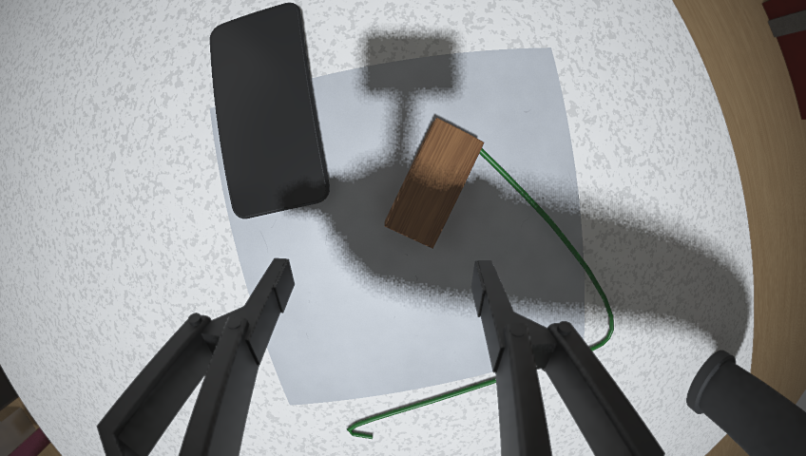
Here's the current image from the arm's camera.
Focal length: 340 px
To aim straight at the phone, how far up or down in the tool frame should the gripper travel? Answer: Up by 3.9 centimetres
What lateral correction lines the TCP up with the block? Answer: Right by 2.6 centimetres
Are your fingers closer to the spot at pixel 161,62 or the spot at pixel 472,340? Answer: The spot at pixel 472,340
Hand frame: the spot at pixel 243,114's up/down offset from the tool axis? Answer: Up by 4.0 centimetres
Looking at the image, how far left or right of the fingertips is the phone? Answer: Left by 8.6 centimetres
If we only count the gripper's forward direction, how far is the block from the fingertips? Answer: 9.4 centimetres
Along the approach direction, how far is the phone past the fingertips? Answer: 12.0 centimetres
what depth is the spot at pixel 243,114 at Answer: 20.8 centimetres
